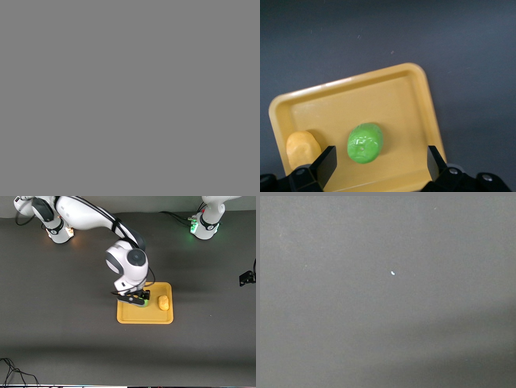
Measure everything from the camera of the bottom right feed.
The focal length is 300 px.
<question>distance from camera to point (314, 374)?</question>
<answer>472 millimeters.</answer>
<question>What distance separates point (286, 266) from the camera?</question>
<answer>461 millimeters.</answer>
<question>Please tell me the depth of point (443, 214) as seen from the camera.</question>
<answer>466 millimeters.</answer>
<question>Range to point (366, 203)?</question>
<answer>460 millimeters.</answer>
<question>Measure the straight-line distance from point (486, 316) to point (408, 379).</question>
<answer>157 millimeters.</answer>
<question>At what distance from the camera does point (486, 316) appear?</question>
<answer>477 millimeters.</answer>
